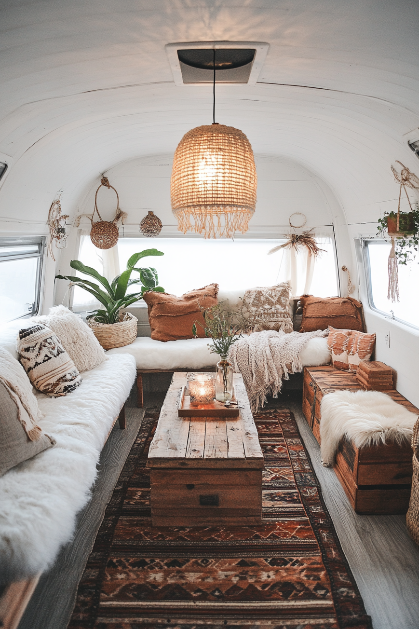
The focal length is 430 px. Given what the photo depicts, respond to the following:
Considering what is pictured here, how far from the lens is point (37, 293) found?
416 centimetres

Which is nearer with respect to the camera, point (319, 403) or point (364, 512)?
point (364, 512)

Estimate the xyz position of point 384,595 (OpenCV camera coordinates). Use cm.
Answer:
(81, 130, 201)

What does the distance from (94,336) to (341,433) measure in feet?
7.56

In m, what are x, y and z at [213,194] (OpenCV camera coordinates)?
(0.02, -0.60, 2.17)

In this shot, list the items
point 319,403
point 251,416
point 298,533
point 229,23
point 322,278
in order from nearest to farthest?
point 229,23 < point 298,533 < point 251,416 < point 319,403 < point 322,278

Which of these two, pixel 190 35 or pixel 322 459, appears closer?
pixel 190 35

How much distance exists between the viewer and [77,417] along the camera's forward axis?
9.03ft

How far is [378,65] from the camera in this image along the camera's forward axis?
1999mm

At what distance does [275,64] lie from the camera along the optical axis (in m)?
2.24

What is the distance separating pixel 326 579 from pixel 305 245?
3691 millimetres

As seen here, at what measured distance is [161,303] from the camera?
467cm

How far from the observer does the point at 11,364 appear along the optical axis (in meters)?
2.66

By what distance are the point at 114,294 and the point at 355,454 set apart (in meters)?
2.96

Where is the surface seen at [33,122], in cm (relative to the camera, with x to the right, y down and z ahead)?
(-107, -116, 264)

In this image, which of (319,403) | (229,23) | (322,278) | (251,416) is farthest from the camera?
(322,278)

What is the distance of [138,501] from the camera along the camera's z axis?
279 centimetres

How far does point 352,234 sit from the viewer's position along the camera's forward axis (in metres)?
4.59

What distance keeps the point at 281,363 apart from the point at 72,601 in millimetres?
2739

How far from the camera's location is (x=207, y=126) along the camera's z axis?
2.23 m

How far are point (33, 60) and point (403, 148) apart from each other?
6.97 ft

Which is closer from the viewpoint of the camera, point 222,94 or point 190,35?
point 190,35

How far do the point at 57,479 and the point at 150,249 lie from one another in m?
3.12
